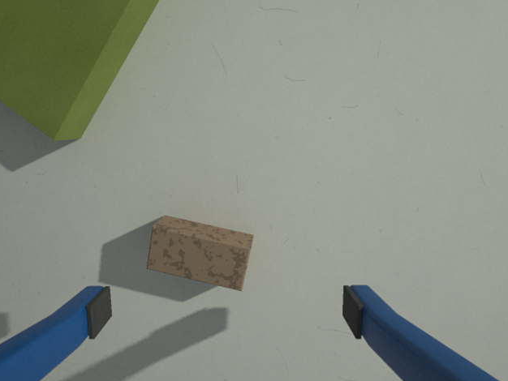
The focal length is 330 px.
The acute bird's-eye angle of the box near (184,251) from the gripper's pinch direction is 12 deg.
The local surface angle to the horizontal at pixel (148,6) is 90 deg.
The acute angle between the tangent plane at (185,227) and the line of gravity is 0 deg.
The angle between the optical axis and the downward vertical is 12 deg.
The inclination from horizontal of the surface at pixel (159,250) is 0 deg.
